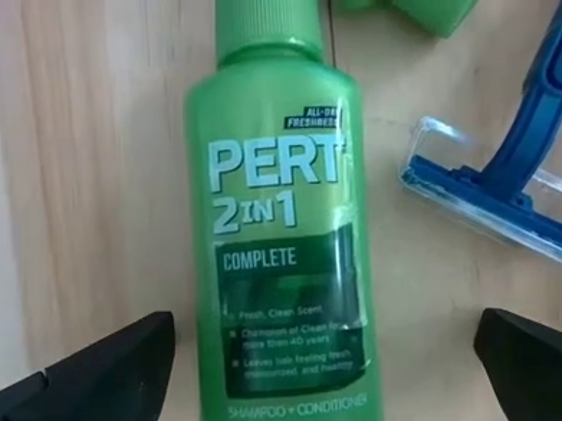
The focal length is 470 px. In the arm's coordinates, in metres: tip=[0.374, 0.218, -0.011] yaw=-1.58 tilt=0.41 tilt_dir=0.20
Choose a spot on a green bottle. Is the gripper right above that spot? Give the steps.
Green bottle: at (289, 378)
Where the gripper would land: (340, 339)
Gap right in the picture: about -0.009 m
Gap up in the picture: about -0.003 m
Picture right, in the arm's axes = (cos(yaw), sin(yaw)) = (cos(-1.58), sin(-1.58)) = (-0.009, -1.000)
Picture up, in the arm's axes = (-sin(yaw), cos(yaw)) = (1.000, -0.009)
Move = gap right * picture right + gap up * picture up = -0.009 * (-0.009, -1.000) + (-0.003) * (1.000, -0.009) = (-0.003, 0.009) m
Goal = tip + move = (0.374, 0.218) + (-0.003, 0.009) = (0.371, 0.227) m
Distance to move = sqrt((-0.003)^2 + 0.009^2) = 0.009 m
Lined up (within 0.02 m)? 0.009 < 0.02, so yes
